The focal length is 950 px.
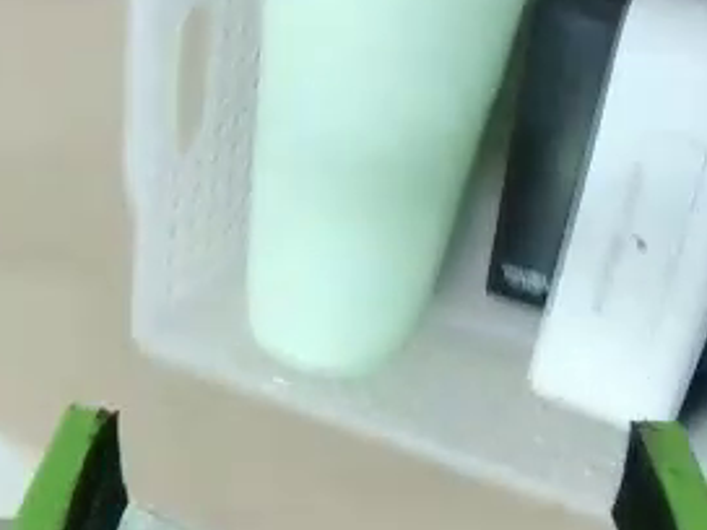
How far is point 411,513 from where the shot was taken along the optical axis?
1.454 feet

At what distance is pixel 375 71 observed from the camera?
271mm

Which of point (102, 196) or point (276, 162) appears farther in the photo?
point (102, 196)

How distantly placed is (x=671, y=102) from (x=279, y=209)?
13.2 centimetres

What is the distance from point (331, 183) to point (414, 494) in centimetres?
19.6

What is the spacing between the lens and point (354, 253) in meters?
0.312

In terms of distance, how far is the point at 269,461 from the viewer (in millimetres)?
477

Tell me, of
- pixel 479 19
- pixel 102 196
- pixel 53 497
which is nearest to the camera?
pixel 53 497

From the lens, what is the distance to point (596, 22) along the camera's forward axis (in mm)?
272

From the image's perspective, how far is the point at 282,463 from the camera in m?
0.471

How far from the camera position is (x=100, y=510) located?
12.7 centimetres

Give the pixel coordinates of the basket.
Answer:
(165,63)

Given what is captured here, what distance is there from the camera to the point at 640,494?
0.127m

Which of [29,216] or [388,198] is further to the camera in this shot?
[29,216]

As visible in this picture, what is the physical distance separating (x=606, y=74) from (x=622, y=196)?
0.036m

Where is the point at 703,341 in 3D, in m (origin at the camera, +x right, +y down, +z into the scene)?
(0.107, 0.025, 0.278)

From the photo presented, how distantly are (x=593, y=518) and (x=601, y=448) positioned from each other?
72mm

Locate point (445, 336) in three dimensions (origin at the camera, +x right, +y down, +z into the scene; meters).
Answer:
(0.036, 0.028, 0.371)
